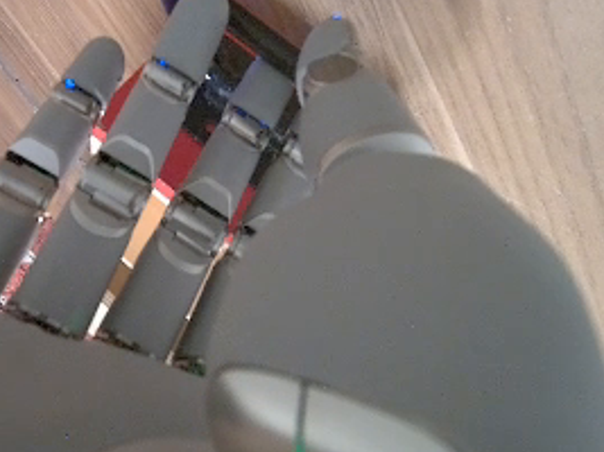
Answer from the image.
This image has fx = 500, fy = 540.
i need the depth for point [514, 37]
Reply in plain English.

Point [514, 37] has a depth from the camera of 0.178 m.

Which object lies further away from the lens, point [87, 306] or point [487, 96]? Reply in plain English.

Depth comparison of point [87, 306] and point [487, 96]: the farther is point [487, 96].

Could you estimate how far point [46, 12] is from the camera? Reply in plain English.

The range from the camera to point [46, 12] is 0.303 m.

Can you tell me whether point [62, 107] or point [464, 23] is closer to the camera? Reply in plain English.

Measured from the camera, the closer of point [62, 107] and point [464, 23] is point [62, 107].

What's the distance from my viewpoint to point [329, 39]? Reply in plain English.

The distance between the lens and point [329, 39] is 0.132 m.

